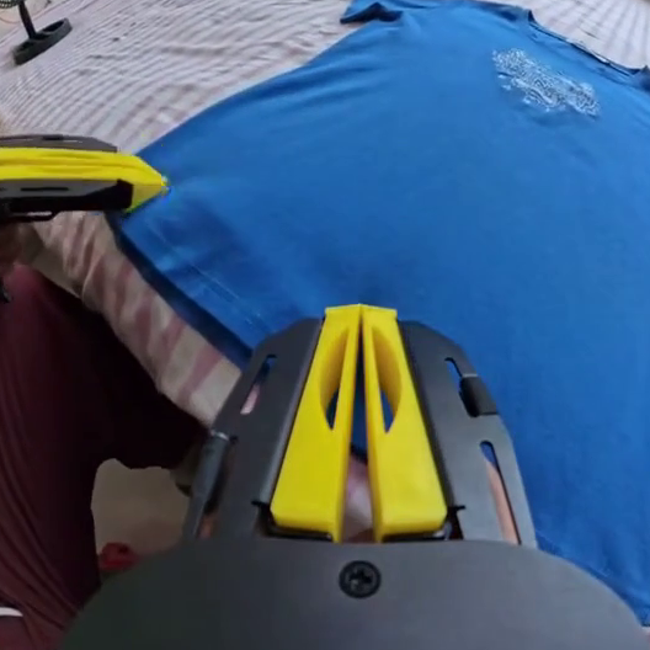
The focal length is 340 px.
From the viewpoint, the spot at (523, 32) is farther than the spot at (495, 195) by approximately 16 centimeters.
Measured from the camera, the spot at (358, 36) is 44 centimeters away.
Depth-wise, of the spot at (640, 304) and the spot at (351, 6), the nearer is the spot at (640, 304).
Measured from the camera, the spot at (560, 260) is 25 centimeters away.
